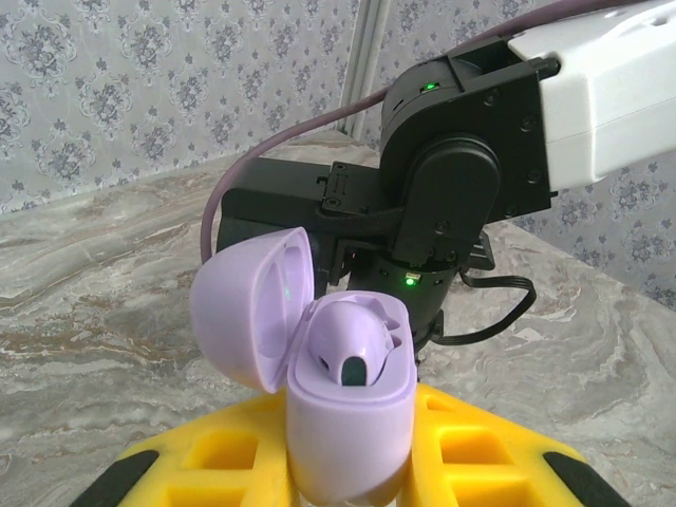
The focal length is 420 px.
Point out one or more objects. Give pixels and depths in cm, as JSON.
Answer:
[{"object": "lavender charging case", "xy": [343, 423], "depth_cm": 5.6}]

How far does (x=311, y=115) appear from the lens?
2.690 feet

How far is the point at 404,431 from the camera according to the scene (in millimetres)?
60

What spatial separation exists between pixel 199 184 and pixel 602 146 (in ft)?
1.749

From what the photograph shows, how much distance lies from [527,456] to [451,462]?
0.043 feet

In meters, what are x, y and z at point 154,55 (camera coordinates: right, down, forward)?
(-0.243, -0.256, 0.529)

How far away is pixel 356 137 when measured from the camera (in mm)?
909

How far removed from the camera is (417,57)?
762 mm

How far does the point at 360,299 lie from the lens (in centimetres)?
8.4

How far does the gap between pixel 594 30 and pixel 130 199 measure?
0.530 metres

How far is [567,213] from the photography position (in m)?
0.692

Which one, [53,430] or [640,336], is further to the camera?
[640,336]

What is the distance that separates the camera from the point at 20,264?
0.413 m

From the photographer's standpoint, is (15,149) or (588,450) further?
(15,149)

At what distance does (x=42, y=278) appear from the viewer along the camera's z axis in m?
0.405

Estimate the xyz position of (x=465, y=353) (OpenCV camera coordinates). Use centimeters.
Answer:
(12.8, 10.4, 43.5)

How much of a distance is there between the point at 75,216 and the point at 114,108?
14.8 cm

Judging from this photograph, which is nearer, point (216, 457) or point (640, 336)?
point (216, 457)
